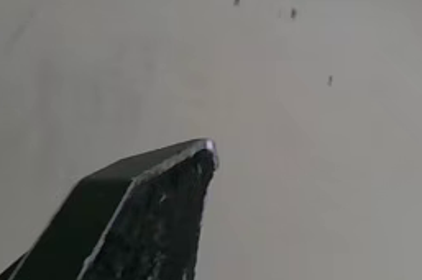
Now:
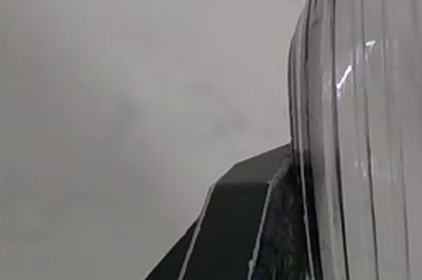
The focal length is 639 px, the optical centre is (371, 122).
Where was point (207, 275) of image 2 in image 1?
on the gripper
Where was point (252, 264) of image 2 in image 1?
on the gripper
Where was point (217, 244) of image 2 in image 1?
on the gripper
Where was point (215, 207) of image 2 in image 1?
on the gripper
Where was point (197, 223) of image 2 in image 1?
on the gripper
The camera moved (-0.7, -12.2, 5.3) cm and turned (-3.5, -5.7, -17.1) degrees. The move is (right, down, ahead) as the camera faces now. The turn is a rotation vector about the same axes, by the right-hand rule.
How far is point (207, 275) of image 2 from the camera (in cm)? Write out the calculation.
In image 1: it moves with the camera, so can't triangulate
Depth ≈ 6.6 cm
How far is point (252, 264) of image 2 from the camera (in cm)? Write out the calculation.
In image 1: it moves with the camera, so can't triangulate
Depth ≈ 6.6 cm
